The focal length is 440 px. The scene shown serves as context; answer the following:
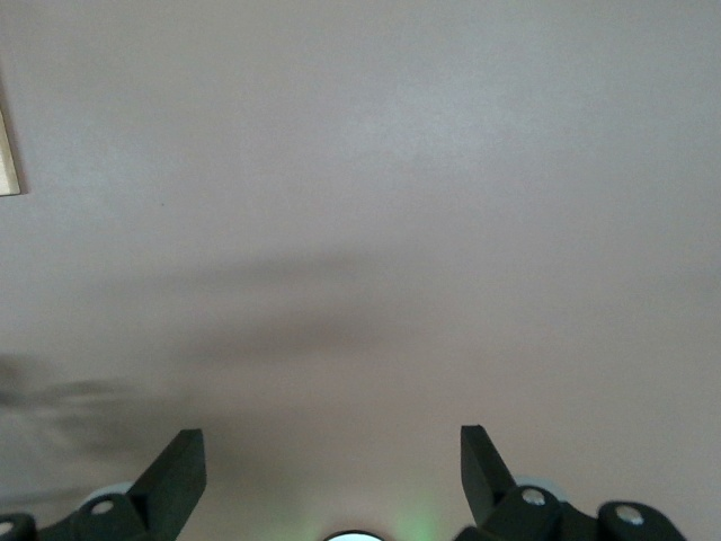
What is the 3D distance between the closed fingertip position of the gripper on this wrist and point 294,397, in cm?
49.2

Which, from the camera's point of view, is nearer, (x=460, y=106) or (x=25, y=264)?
(x=460, y=106)

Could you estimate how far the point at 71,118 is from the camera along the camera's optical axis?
1.834 ft

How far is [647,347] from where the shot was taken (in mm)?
608

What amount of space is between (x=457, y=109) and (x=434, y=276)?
0.217 meters

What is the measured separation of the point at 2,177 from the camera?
1.839ft

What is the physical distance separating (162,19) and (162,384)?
488 mm

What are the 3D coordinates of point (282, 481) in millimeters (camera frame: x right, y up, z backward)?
(-124, -319, -660)

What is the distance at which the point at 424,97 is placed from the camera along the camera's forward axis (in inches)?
21.55

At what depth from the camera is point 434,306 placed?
0.601 meters

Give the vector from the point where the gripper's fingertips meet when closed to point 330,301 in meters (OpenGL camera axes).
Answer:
(-0.034, 0.020, -0.439)

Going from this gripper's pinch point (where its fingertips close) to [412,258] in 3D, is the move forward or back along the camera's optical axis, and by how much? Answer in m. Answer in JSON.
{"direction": "forward", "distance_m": 0.425}

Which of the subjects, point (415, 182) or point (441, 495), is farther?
point (441, 495)

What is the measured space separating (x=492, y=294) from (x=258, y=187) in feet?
1.137

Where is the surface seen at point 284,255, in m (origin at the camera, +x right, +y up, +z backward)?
(-0.107, 0.023, -0.591)

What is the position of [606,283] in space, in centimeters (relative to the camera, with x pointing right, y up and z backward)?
(33.2, -1.5, -59.0)

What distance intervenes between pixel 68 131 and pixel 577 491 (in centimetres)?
88.2

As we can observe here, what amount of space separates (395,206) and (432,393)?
272 mm

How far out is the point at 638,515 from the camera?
93mm

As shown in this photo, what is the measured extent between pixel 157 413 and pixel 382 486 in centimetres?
35.4

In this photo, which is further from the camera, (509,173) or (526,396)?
(526,396)

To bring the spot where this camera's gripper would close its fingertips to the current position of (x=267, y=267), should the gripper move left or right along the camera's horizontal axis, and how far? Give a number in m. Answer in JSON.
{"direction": "left", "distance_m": 0.120}

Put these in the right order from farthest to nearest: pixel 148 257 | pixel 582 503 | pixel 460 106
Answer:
pixel 582 503 > pixel 148 257 > pixel 460 106

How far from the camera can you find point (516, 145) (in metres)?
0.557

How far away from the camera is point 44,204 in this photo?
0.581 meters

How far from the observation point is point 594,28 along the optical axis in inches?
20.77

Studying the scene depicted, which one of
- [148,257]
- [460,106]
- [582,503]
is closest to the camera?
[460,106]
